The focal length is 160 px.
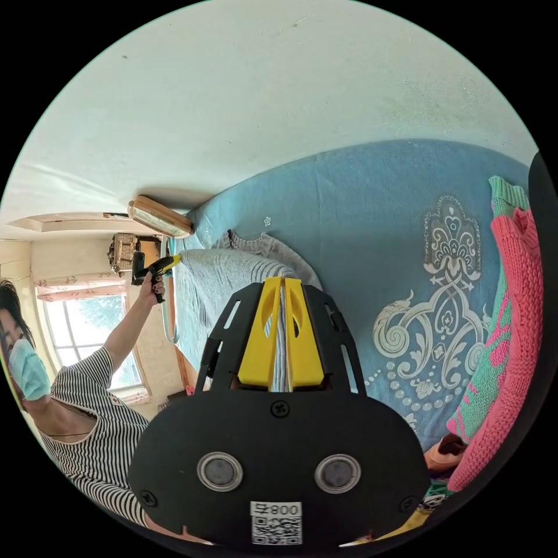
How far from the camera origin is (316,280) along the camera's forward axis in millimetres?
363

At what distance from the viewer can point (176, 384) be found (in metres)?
3.746

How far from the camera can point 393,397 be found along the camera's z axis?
25.9 centimetres

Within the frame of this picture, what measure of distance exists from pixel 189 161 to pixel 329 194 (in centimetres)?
46.6

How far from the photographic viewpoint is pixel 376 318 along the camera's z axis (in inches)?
11.57

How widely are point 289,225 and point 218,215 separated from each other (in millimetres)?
422

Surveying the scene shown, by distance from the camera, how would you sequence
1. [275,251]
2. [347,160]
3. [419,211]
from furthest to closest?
[275,251] → [347,160] → [419,211]

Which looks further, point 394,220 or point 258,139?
point 258,139

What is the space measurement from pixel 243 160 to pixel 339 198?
1.100 feet

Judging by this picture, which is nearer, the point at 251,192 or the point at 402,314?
the point at 402,314

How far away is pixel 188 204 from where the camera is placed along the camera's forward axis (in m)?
0.806

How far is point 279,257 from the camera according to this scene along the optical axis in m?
0.427

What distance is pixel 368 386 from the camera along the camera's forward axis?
0.302m

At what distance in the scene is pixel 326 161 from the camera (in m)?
0.326

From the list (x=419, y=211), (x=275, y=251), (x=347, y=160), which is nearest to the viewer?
(x=419, y=211)

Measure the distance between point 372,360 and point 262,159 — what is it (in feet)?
2.025

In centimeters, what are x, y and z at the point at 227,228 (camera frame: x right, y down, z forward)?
(-21.6, -22.2, 61.4)

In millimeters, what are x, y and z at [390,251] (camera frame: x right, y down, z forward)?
(210, -61, 267)

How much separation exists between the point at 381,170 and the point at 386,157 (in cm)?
3.7

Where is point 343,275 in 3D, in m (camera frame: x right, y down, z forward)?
(0.136, -0.017, 0.335)

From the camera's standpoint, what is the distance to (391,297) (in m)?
0.272

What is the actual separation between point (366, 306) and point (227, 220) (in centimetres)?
58.3

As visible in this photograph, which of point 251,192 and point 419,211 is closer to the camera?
point 419,211
